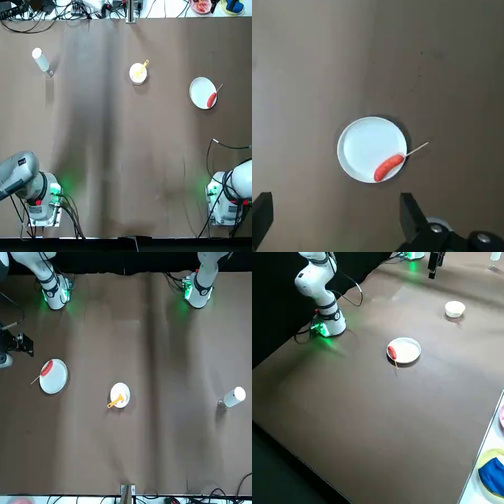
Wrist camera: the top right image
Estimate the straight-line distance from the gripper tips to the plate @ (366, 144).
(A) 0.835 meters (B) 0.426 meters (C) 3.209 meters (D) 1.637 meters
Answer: B
